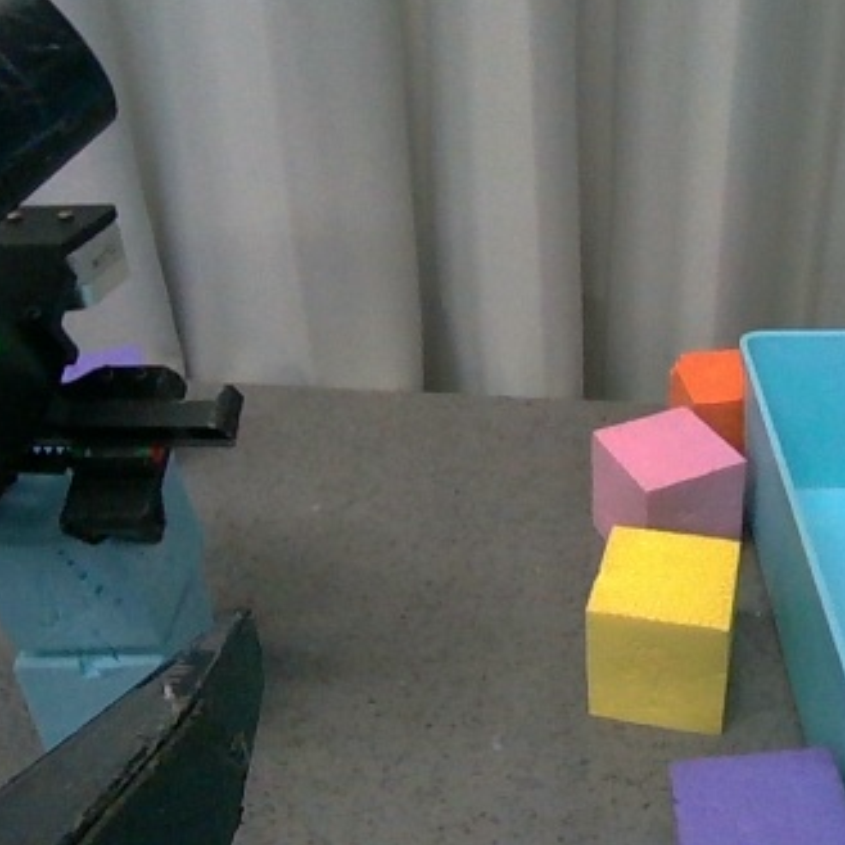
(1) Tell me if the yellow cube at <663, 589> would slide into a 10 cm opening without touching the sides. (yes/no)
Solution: yes
